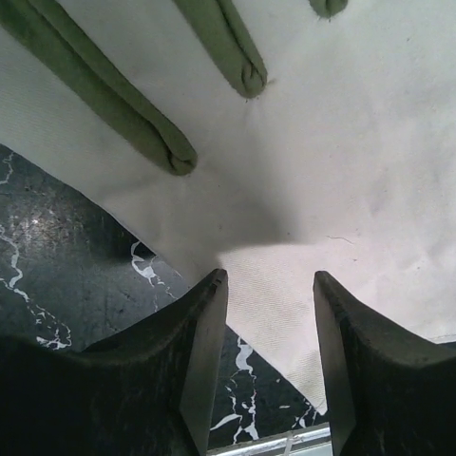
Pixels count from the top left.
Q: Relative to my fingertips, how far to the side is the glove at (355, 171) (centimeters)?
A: right by 3.3
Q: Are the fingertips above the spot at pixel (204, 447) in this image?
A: yes
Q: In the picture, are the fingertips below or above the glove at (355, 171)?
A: below
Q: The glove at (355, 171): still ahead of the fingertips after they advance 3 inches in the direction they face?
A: no
